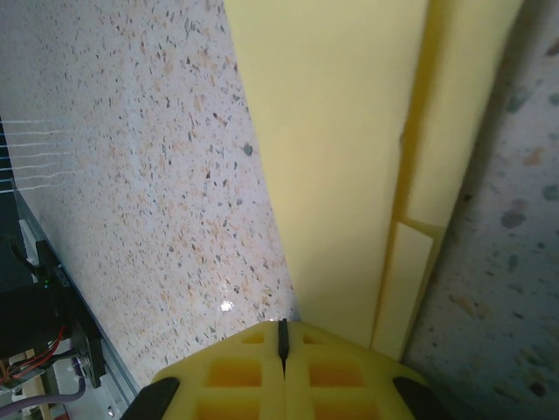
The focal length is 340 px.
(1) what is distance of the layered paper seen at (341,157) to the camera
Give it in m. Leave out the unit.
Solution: 0.066
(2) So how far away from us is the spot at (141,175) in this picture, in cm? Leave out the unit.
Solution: 15.0
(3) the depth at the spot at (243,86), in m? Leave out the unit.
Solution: 0.089
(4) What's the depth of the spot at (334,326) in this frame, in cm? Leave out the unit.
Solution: 7.9
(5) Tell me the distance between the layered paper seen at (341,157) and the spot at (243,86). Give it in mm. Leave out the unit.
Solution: 38
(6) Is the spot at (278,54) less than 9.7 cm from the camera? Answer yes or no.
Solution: yes
